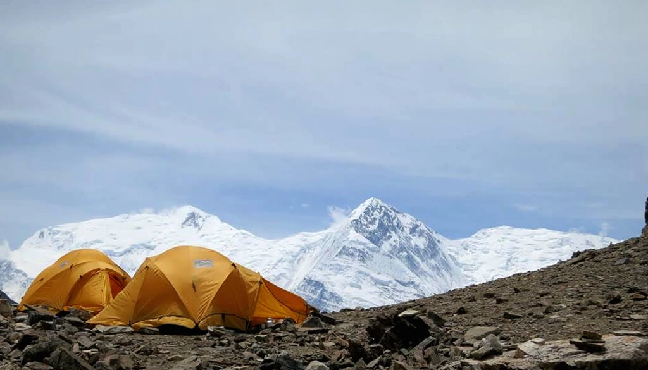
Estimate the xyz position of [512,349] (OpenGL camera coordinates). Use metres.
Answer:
(3.51, -3.06, -11.80)

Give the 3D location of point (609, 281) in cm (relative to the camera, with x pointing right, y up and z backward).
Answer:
(771, -262, -1714)

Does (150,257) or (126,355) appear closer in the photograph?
(126,355)

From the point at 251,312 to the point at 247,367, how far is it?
22.3 feet

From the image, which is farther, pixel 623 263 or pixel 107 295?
pixel 107 295

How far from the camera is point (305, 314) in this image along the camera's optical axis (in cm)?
2188

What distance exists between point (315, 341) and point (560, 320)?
229 inches

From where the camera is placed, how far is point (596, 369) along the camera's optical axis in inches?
406

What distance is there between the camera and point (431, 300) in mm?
21406

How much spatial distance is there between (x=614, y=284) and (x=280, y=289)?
34.5 ft

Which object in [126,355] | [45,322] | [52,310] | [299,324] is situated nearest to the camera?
[126,355]

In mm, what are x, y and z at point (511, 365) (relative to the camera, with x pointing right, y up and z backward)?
(3170, -3058, -10711)

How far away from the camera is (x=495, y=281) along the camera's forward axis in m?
23.5

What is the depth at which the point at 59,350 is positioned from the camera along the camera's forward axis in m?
12.3

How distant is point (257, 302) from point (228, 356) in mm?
5962

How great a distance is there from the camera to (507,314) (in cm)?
1500

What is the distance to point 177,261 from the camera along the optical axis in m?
20.3

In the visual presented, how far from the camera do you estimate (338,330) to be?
17219 mm

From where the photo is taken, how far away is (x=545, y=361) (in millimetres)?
10703

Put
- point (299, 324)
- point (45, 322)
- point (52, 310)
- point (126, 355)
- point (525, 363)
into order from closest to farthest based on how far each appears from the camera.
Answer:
point (525, 363) → point (126, 355) → point (45, 322) → point (299, 324) → point (52, 310)

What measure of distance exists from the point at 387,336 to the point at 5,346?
28.7 ft

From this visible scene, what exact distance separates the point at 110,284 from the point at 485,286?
1403 cm

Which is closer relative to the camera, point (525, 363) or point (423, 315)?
point (525, 363)
